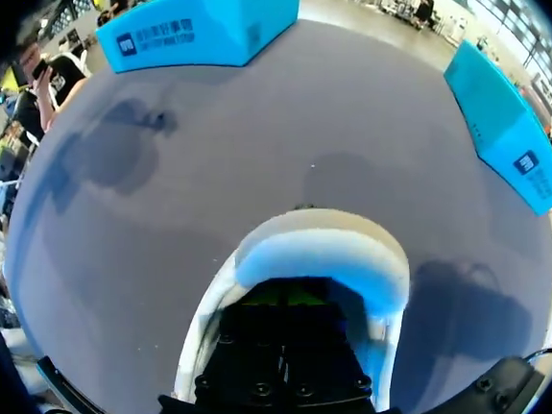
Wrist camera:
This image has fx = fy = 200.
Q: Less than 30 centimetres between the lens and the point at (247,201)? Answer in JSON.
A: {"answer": true}
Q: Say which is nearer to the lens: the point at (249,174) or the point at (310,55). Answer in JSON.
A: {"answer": "point at (249,174)"}
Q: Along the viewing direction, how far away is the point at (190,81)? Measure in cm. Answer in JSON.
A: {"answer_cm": 23.6}
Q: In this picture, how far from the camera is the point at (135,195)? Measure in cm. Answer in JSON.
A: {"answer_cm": 17.1}
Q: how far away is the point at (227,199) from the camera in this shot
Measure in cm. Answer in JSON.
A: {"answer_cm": 16.9}
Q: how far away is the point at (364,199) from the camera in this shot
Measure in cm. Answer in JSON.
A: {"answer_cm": 17.0}
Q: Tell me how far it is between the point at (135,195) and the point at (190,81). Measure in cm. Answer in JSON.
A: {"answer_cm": 18.5}
